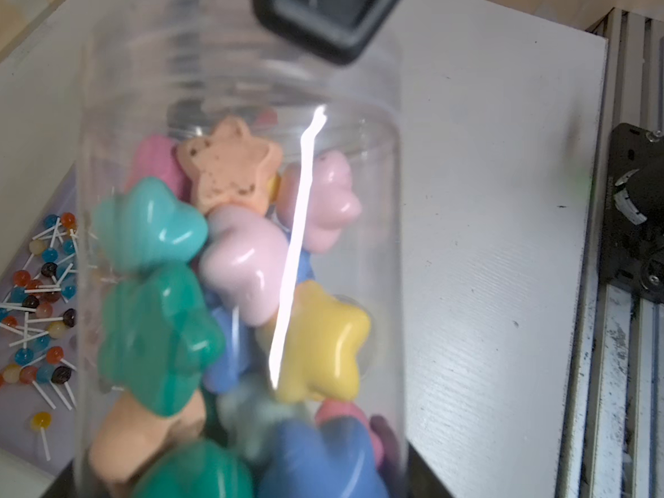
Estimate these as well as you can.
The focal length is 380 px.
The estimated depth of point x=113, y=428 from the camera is 6.3 centimeters.
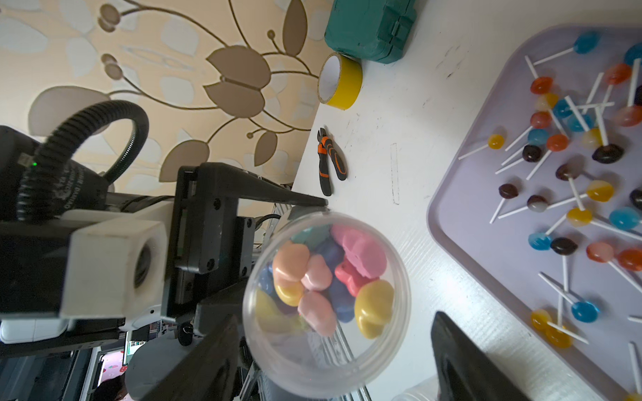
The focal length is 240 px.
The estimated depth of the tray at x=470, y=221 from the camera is 25.5 centimeters.
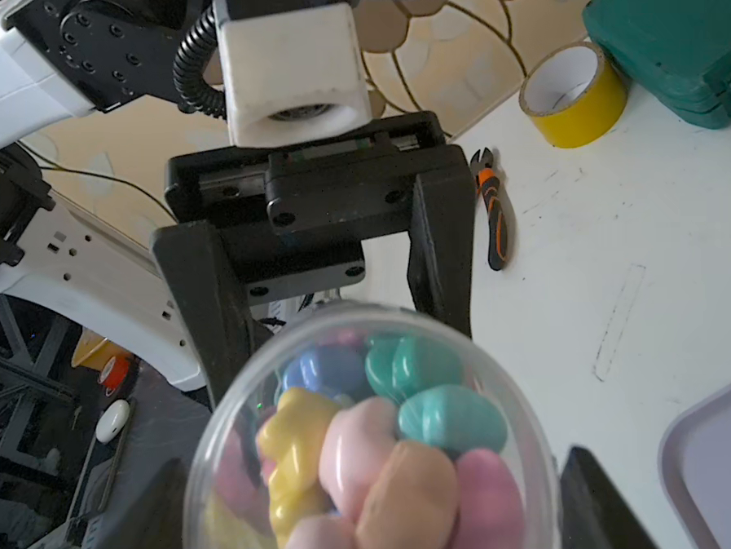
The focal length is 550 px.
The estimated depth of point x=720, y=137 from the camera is 42.4 centimeters.
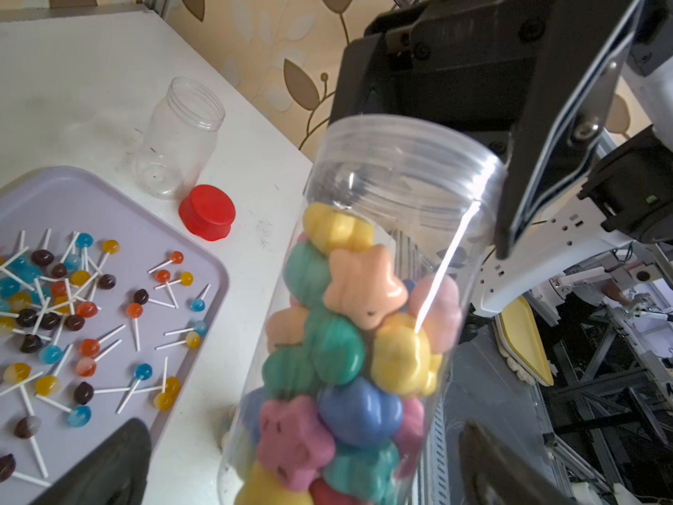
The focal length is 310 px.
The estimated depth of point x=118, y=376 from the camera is 25.8 centimeters.
